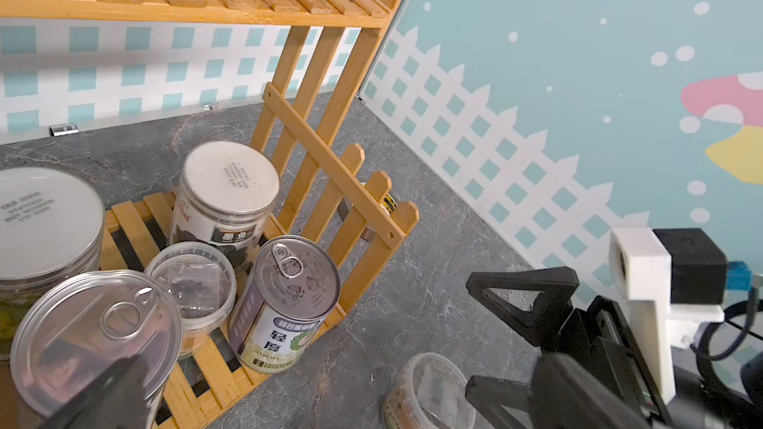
1. How much reach is still needed along the approach axis to get level with the tall can at (96, 335)? I need it in cm.
8.1 centimetres.
2. lateral delta fingertips to the tall can at (96, 335)
I need it in cm.
Left 12.1 centimetres.
